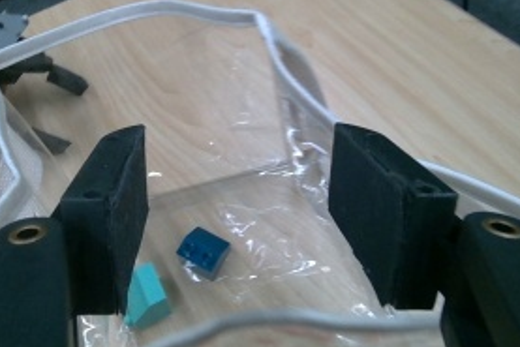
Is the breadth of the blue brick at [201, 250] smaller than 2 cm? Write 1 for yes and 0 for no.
0

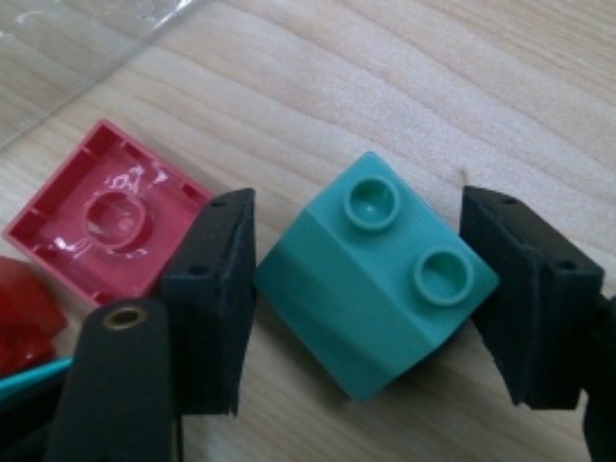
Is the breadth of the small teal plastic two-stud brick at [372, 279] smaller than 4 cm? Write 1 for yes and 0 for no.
1

